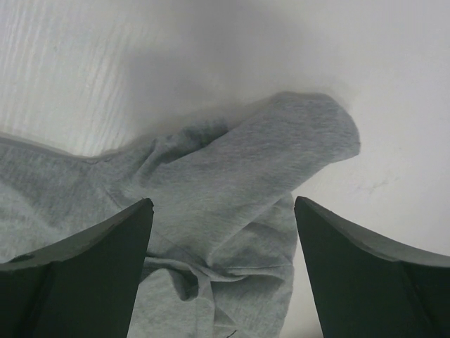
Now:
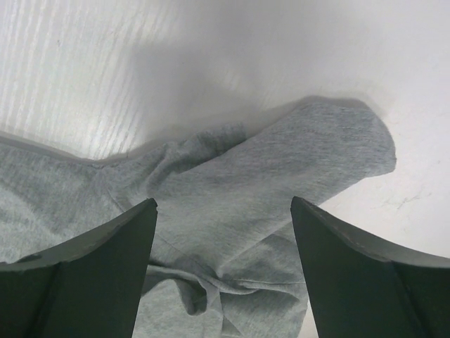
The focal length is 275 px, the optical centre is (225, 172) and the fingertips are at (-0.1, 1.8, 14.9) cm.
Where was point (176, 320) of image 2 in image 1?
[170, 313]
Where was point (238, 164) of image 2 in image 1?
[221, 152]
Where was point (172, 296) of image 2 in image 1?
[165, 288]
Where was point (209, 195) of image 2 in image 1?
[196, 181]
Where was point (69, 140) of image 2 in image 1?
[64, 138]
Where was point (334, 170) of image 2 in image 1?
[306, 154]
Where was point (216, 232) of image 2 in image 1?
[204, 221]
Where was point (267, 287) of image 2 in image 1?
[254, 272]
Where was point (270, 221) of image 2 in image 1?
[253, 206]
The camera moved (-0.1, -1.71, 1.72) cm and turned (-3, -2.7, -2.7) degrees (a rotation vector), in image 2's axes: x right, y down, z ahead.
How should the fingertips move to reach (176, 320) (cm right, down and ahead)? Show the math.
Match in image 1: (170, 313)
Lens distortion: small
With the camera's turn undone = (170, 313) rotated by (3, 2.7, 2.7) degrees = (179, 292)
Parallax in y = 292 - 320 = -28 px
Pixels from centre = 292 - 172 = 120 px
Depth = (focal length · move down - pixels from centre · move ahead) / parallax = (275 · (-1.71) - 120 · 1.72) / (-28) = (-470.25 - 206.4) / (-28) = -676.65 / (-28) = 24.2 cm
Right of the camera = (x - centre x) · depth / focal length = (176 - 225) · 24.2 / 275 = -4.3 cm
Down from the camera = (y - centre y) · depth / focal length = (320 - 172) · 24.2 / 275 = 13.0 cm
Offset = (right, down, depth) - fingertips = (-4.3, 13.0, 24.2) - (-0.1, 1.8, 14.9) = (-4.2, 11.2, 9.3) cm
If I closed now, would that point be between the fingertips? no
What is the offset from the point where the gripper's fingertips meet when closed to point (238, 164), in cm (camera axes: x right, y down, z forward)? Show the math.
Match in image 1: (221, 152)
Lens distortion: small
With the camera's turn undone = (221, 152) rotated by (3, 2.7, 2.7) degrees = (235, 138)
Parallax in y = 138 - 164 = -26 px
Pixels from centre = 138 - 172 = -34 px
Depth = (focal length · move down - pixels from centre · move ahead) / parallax = (275 · (-1.71) - (-34) · 1.72) / (-26) = (-470.25 - (-58.48)) / (-26) = -411.77 / (-26) = 15.8 cm
Right of the camera = (x - centre x) · depth / focal length = (238 - 225) · 15.8 / 275 = 0.7 cm
Down from the camera = (y - centre y) · depth / focal length = (164 - 172) · 15.8 / 275 = -0.5 cm
Offset = (right, down, depth) - fingertips = (0.7, -0.5, 15.8) - (-0.1, 1.8, 14.9) = (0.8, -2.3, 0.9) cm
If I closed now, would that point be between the fingertips? no
